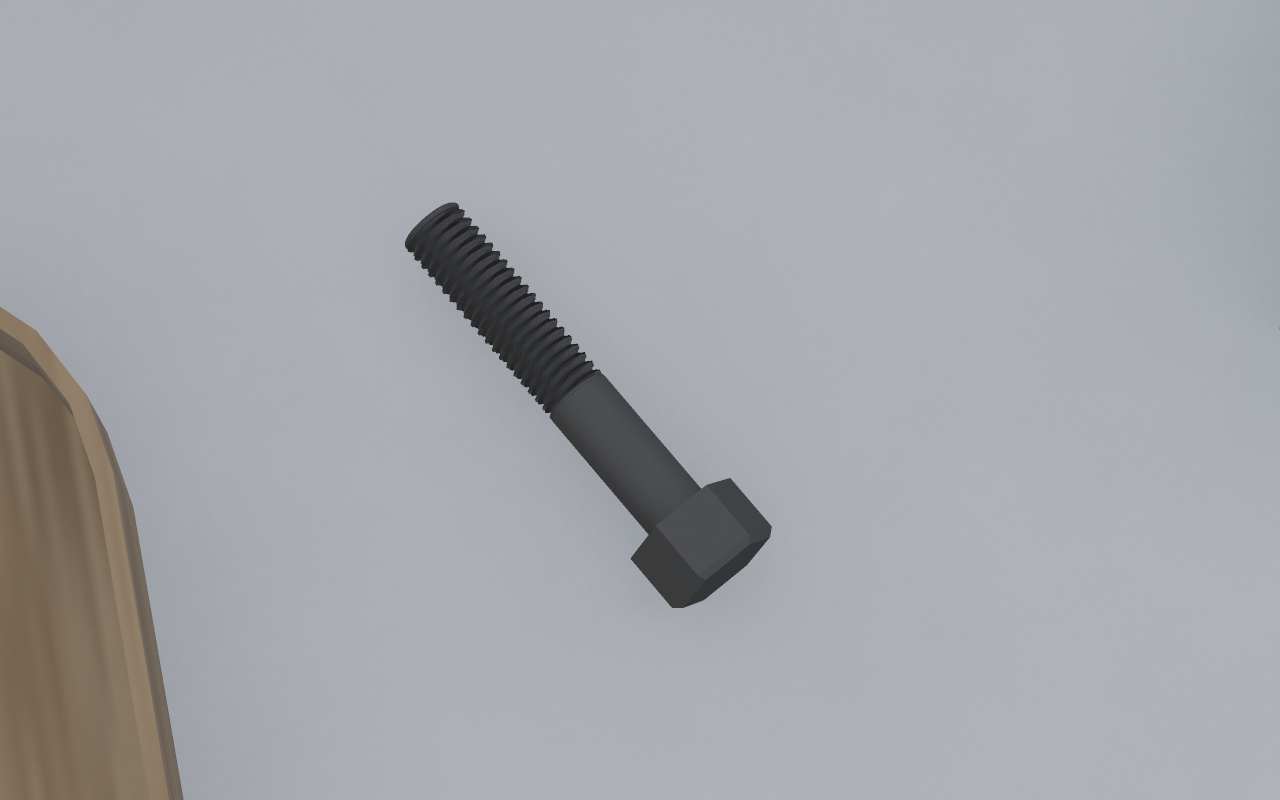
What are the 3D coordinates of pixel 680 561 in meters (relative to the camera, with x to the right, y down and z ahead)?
(0.006, 0.022, 0.500)

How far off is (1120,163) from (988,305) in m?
0.03

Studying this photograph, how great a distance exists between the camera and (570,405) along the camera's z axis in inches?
20.00

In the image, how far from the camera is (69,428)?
51.6 centimetres

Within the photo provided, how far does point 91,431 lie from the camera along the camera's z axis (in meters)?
0.50

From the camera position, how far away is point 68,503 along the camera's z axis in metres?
0.51

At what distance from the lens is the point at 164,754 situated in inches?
19.32

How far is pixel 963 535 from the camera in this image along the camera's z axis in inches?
20.31

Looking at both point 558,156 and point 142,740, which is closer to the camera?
point 142,740

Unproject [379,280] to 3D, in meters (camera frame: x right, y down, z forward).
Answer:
(-0.037, -0.017, 0.525)

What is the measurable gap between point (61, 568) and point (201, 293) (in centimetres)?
4.5

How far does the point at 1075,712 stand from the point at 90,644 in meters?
0.14

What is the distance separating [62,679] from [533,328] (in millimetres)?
81

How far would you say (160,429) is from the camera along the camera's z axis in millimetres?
519

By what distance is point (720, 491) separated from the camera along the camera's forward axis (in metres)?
0.50
